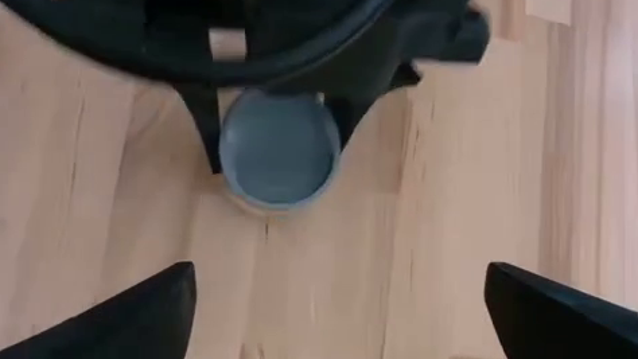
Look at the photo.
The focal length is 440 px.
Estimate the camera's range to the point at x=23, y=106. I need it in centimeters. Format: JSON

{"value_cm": 26.9}

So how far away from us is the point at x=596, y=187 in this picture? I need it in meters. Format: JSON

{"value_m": 0.345}

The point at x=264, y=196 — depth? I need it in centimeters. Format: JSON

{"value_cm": 22.3}

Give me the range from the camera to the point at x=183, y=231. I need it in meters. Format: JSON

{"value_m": 0.272}

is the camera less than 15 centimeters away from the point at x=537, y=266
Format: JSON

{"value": false}

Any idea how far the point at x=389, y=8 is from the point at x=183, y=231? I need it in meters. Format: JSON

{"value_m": 0.190}

